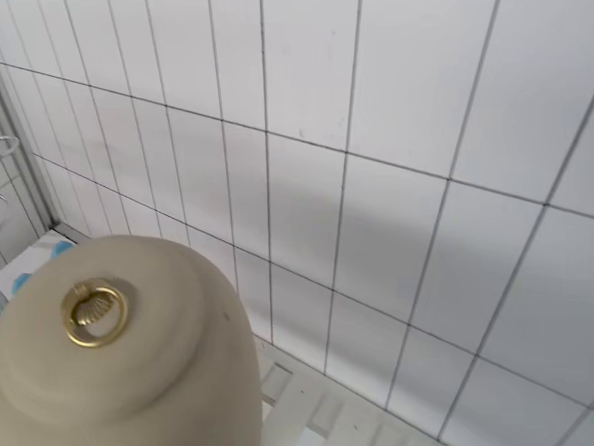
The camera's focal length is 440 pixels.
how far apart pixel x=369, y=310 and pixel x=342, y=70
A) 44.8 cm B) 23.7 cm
B)
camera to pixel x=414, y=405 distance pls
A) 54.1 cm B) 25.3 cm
A)
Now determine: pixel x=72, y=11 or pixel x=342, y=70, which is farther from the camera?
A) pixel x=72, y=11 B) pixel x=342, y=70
A)
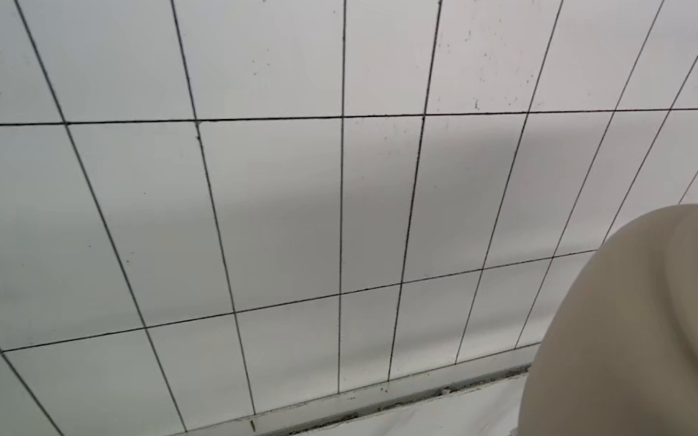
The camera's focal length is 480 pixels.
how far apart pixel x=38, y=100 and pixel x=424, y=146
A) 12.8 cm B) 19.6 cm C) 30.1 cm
B)
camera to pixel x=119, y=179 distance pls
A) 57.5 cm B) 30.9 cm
B)
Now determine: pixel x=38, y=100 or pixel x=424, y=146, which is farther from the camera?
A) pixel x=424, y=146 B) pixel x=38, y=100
A)
